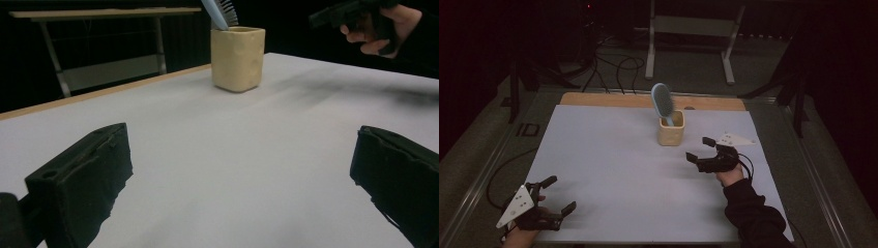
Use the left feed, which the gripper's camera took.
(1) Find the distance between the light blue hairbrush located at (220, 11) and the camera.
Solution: 39.9 centimetres.
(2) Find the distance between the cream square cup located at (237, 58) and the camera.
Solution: 40.0 centimetres.
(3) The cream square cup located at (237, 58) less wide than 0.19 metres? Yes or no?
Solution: yes
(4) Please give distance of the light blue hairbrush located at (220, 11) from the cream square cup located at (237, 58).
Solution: approx 8.9 centimetres
